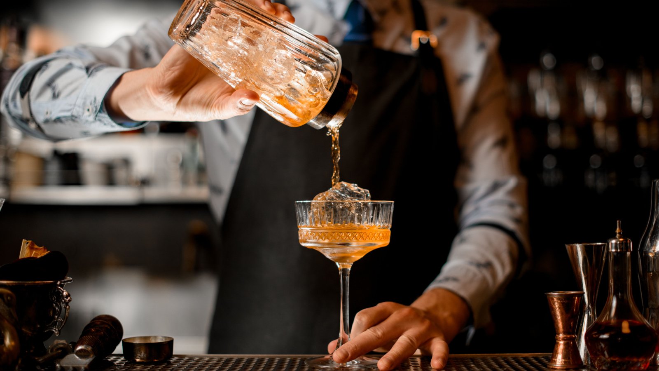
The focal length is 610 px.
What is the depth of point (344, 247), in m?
0.933
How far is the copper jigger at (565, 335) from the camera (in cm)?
83.1
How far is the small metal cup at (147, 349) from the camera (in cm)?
90.9
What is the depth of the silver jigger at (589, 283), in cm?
86.8
